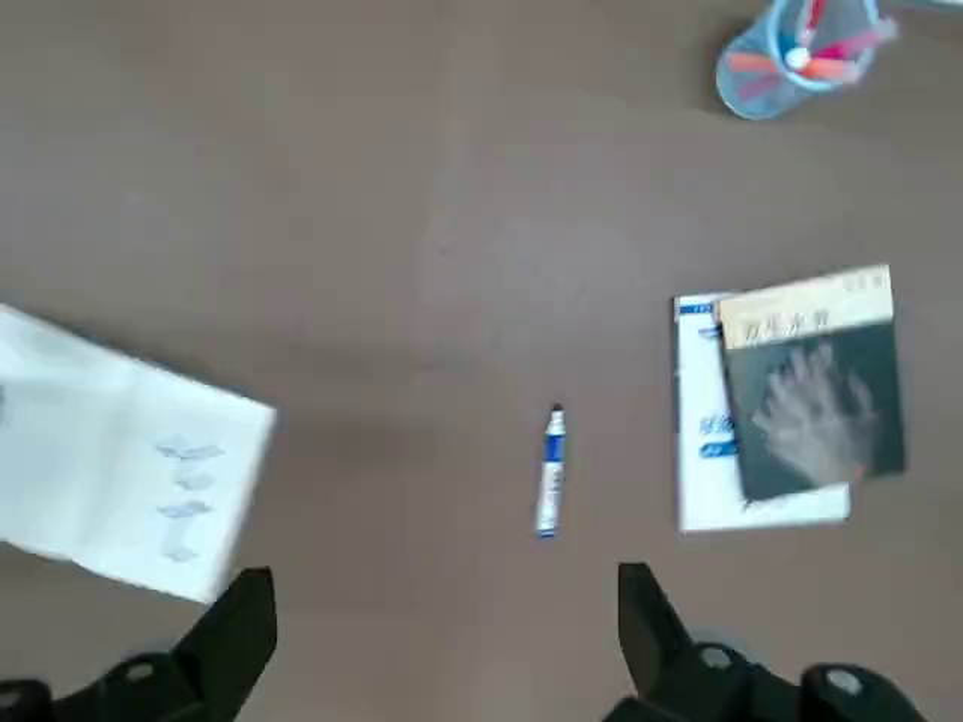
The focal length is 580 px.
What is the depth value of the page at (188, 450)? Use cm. 56.9 centimetres
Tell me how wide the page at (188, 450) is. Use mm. 132 millimetres
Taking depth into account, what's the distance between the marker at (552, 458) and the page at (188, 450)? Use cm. 35.9 centimetres
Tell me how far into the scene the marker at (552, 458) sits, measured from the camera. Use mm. 585 millimetres
